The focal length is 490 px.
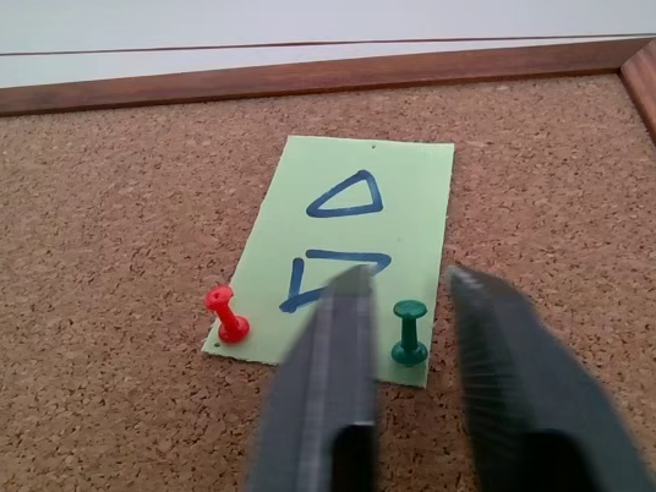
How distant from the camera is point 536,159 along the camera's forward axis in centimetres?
14.1

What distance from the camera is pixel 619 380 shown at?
0.324 feet

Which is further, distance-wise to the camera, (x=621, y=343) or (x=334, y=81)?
(x=334, y=81)

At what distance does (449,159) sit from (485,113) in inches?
1.03

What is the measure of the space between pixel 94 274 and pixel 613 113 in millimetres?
163

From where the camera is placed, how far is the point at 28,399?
0.111 m

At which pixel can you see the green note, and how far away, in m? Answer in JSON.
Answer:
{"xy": [344, 256], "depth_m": 0.127}

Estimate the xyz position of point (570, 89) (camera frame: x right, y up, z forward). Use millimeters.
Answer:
(82, 52, 161)

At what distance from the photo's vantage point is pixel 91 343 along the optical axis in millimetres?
119

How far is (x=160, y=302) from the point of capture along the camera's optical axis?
0.124 meters

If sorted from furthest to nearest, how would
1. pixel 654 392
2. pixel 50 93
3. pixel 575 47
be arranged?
pixel 50 93
pixel 575 47
pixel 654 392

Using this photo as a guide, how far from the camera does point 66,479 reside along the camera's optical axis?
0.099 meters

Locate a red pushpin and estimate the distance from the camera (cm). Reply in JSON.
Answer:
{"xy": [225, 313], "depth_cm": 11.0}

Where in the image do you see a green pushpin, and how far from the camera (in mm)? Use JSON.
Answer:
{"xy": [410, 332], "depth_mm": 103}

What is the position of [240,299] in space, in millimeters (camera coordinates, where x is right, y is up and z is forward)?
(-22, -13, 122)

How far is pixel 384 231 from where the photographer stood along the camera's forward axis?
131mm

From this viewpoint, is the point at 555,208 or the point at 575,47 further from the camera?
the point at 575,47

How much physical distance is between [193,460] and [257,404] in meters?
0.017

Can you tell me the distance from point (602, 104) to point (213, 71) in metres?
0.139

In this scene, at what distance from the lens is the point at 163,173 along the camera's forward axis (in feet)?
0.515
